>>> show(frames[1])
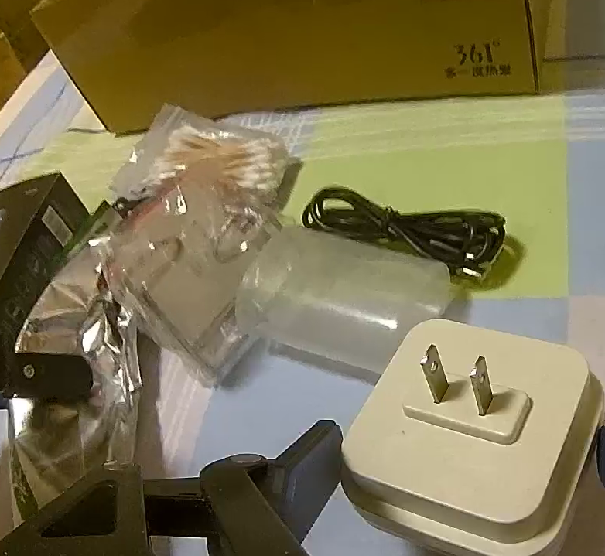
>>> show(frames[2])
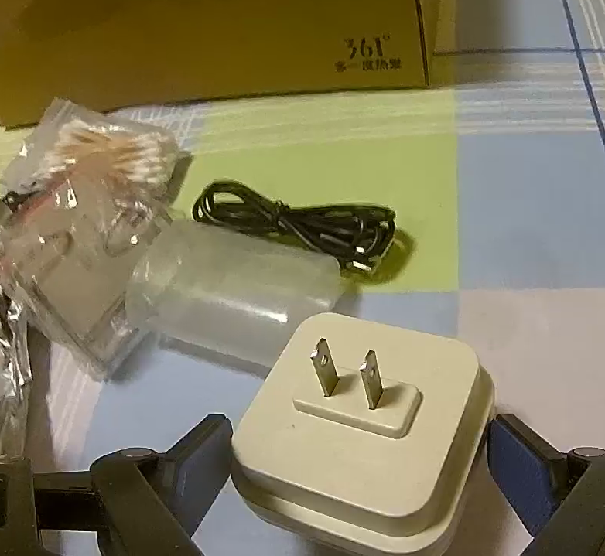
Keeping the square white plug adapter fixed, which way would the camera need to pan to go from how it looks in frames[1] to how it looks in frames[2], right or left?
right
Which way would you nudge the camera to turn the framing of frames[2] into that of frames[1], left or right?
left
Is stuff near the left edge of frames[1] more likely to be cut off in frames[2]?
yes
